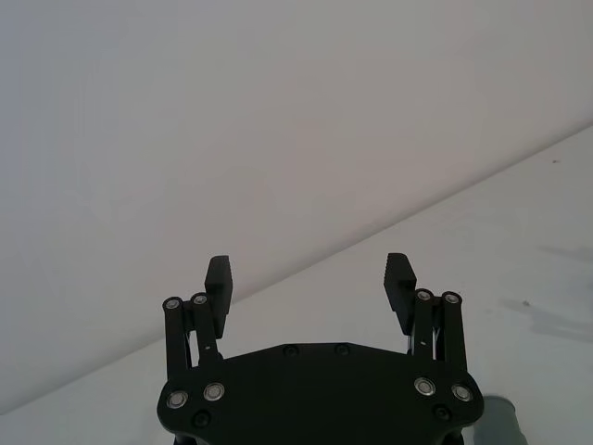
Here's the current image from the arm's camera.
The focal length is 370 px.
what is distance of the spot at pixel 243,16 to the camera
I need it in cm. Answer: 27.4 centimetres
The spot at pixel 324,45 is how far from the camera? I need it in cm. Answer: 31.3 centimetres
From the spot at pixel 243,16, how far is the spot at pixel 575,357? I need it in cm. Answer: 32.9 centimetres
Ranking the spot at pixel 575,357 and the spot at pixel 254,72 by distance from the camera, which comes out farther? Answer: the spot at pixel 254,72
